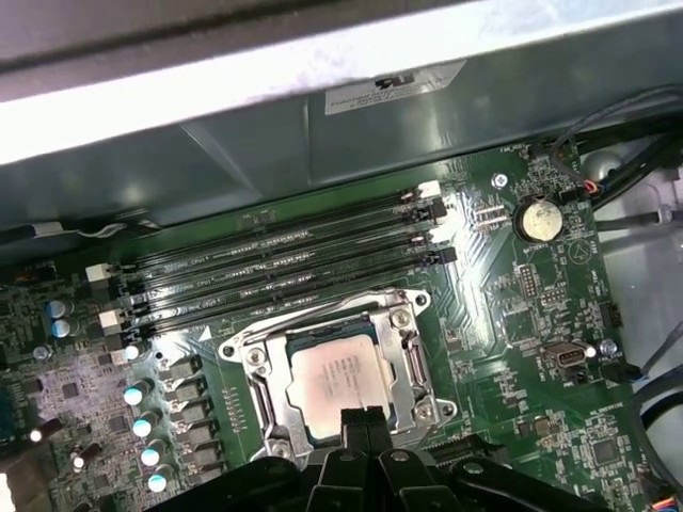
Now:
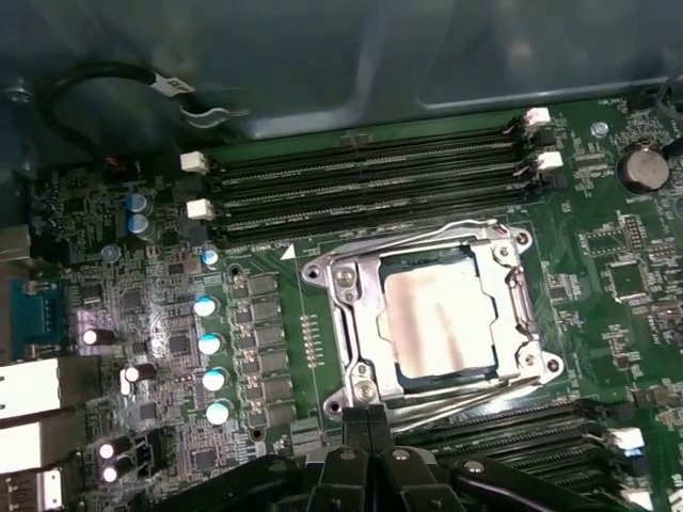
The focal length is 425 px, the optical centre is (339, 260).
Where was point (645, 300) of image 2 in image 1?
[534, 343]
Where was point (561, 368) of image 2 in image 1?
[456, 411]
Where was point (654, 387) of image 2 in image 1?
[538, 418]
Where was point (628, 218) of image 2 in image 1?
[523, 268]
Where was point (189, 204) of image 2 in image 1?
[101, 314]
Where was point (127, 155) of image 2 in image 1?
[41, 256]
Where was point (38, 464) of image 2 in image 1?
out of view
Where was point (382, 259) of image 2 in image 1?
[288, 335]
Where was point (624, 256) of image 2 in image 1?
[518, 305]
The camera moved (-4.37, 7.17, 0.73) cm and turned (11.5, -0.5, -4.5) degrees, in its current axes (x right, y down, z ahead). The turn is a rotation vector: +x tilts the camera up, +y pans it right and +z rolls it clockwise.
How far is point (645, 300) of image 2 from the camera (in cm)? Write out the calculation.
In image 1: (534, 343)
Lens distortion: small
Without the rotation = (534, 343) rotated by (-11.5, 0.5, 4.5) degrees = (541, 454)
Parallax in y = 454 - 300 = 154 px
Pixels from centre = 454 - 260 = 194 px
Depth = (focal length · move down - pixels from centre · move ahead) / parallax = (425 · 7.17 - 194 · 0.73) / 154 = (3047.25 - 141.62) / 154 = 2905.63 / 154 = 18.9 cm
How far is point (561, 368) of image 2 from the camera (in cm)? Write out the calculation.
In image 1: (456, 411)
Lens distortion: small
Without the rotation = (456, 411) rotated by (-11.5, 0.5, 4.5) degrees = (455, 527)
Parallax in y = 527 - 368 = 159 px
Pixels from centre = 527 - 260 = 267 px
Depth = (focal length · move down - pixels from centre · move ahead) / parallax = (425 · 7.17 - 267 · 0.73) / 159 = (3047.25 - 194.91) / 159 = 2852.34 / 159 = 17.9 cm
